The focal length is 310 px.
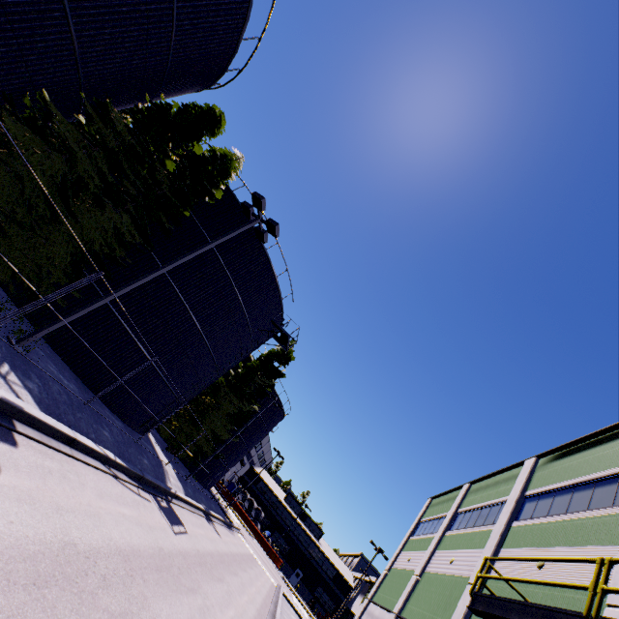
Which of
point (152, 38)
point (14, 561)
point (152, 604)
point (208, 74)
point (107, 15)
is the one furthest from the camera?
point (208, 74)

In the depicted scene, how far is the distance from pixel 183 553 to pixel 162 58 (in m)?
17.7

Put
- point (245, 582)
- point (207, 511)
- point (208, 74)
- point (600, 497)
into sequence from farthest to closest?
point (207, 511)
point (245, 582)
point (208, 74)
point (600, 497)

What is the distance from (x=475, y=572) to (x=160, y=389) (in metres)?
18.7

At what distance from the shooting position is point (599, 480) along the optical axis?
12164mm

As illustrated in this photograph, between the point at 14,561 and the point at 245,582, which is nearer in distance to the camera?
the point at 14,561

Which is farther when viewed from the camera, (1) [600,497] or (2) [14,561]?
(1) [600,497]

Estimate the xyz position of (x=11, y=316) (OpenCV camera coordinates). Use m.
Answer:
(-8.25, 0.20, 8.56)

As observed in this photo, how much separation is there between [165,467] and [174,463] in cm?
605

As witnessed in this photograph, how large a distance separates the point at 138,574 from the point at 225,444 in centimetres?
2253

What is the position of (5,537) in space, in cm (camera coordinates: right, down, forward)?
(-413, 309, 420)

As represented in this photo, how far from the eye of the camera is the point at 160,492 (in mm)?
13883

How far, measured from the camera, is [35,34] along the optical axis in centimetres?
808

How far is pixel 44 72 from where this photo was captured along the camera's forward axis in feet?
29.8

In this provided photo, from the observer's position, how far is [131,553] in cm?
727

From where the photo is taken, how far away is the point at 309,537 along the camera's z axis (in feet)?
205

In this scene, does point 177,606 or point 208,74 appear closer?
point 177,606

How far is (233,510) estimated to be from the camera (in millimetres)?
53188

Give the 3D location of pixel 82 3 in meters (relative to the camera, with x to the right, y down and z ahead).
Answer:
(-5.97, -8.06, 8.15)

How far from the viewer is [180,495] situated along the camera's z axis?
16422mm

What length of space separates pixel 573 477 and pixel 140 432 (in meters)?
23.2

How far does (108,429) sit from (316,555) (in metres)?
65.2

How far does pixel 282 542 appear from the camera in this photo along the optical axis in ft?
203
